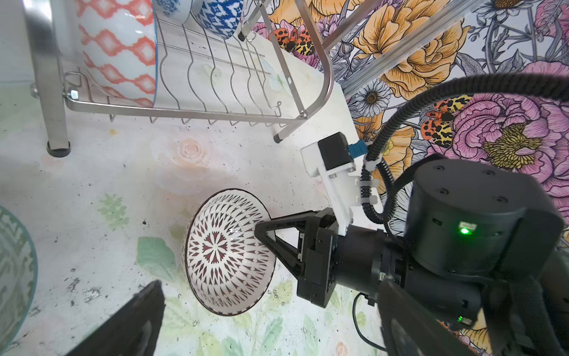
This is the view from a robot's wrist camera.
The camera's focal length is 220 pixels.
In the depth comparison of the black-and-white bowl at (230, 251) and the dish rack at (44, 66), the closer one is the dish rack.
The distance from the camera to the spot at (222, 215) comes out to 10 in.
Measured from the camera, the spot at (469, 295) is 7 in away.
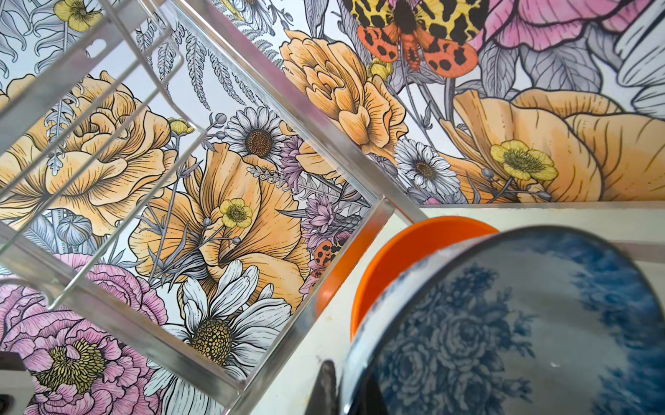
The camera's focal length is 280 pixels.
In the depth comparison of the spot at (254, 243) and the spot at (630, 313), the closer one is the spot at (630, 313).
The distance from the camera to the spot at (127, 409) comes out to 21 in.
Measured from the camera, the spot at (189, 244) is 22 in away.
